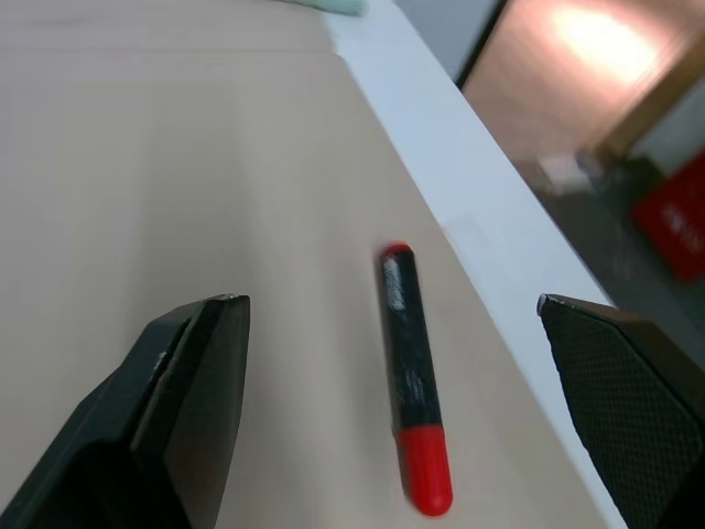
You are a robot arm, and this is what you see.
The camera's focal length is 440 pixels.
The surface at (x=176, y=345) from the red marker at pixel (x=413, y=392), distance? 12.8 cm
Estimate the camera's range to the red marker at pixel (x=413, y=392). 17.9 cm
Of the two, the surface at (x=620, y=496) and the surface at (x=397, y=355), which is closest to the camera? the surface at (x=620, y=496)
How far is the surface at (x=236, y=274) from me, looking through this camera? 20.3 cm
